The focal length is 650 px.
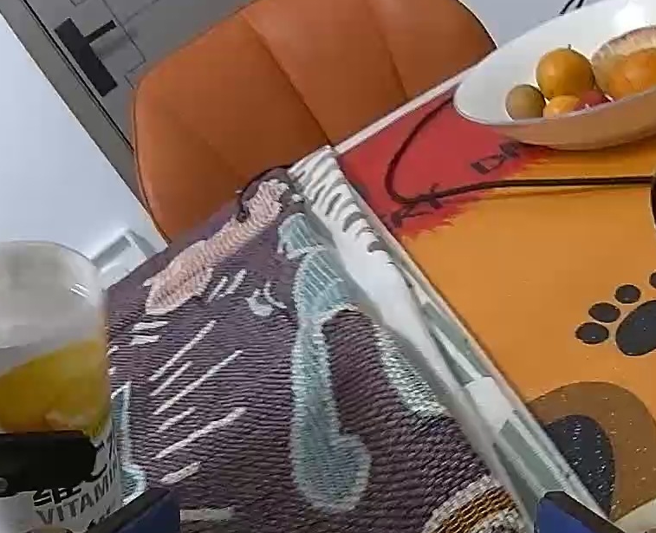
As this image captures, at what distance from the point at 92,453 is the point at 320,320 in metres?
0.132

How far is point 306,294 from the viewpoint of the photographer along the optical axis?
1.105ft

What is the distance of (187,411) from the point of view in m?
0.324

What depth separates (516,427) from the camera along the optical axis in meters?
0.198

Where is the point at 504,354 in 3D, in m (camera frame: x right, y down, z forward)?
(0.069, 0.034, 0.244)

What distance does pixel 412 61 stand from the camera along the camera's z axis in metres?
0.779

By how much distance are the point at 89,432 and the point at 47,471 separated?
2.1 cm

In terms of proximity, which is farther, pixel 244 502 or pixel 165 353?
pixel 165 353

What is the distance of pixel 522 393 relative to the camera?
22.2cm

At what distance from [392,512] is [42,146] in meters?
1.689

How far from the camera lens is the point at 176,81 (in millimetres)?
794

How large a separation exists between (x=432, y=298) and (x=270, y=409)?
0.287 ft

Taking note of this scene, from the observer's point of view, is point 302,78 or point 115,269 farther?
point 115,269

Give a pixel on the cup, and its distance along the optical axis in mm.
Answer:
[21, 343], 163 mm

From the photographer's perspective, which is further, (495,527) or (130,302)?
(130,302)

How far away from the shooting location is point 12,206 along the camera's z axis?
1.650 meters

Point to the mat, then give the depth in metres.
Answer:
[298, 430], 0.259 metres

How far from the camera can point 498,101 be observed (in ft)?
1.304

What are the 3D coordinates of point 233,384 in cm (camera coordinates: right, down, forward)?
(-4.8, 5.9, 32.1)
